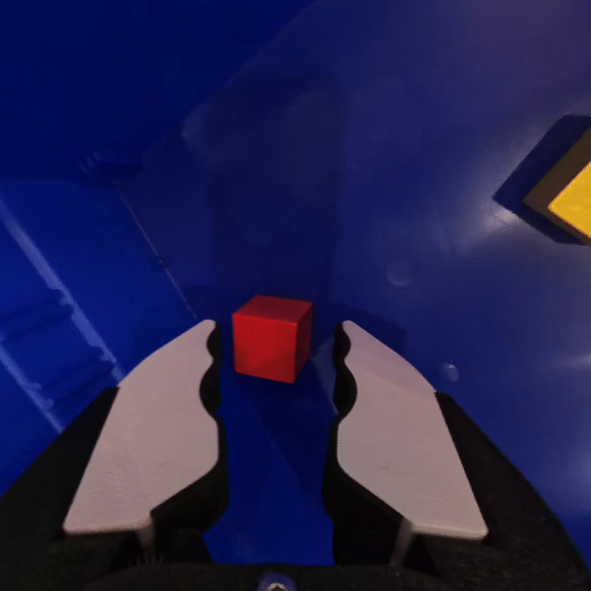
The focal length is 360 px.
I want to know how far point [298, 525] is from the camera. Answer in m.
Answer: about 0.170 m
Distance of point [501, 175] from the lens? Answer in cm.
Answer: about 12.0 cm
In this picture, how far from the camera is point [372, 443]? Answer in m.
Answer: about 0.075 m
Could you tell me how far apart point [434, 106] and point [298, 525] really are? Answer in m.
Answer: about 0.188 m
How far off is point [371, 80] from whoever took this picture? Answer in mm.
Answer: about 123 mm
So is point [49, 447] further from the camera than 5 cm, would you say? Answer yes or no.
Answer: yes
